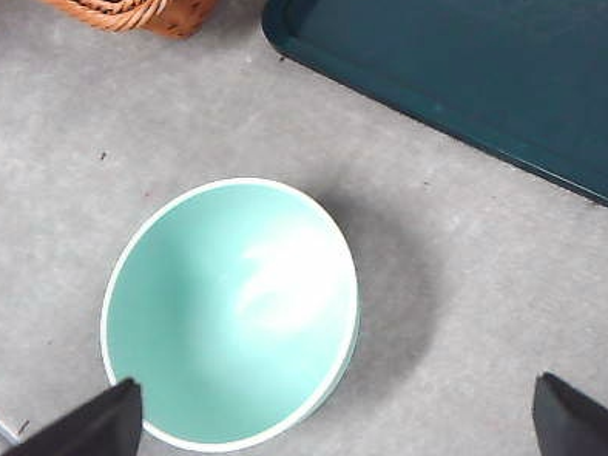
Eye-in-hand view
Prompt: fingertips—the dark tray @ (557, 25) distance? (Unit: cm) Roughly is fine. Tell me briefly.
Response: Roughly 29 centimetres.

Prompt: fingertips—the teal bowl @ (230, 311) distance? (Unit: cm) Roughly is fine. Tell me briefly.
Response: Roughly 25 centimetres.

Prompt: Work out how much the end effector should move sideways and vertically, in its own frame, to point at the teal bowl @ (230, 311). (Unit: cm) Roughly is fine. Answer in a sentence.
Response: Move the gripper 6 centimetres left and 10 centimetres down.

